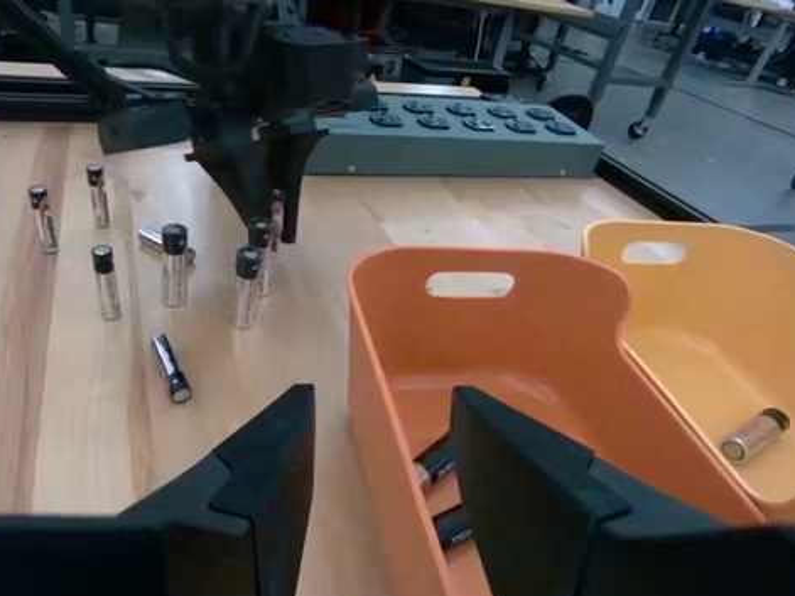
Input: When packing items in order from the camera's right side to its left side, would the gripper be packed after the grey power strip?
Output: yes
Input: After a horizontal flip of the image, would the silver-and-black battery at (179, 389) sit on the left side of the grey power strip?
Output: no
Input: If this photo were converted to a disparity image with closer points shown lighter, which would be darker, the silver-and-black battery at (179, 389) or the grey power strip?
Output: the grey power strip
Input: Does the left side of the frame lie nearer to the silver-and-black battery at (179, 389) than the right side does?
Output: yes
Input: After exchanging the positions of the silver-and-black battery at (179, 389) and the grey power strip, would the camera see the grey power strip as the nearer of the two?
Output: yes
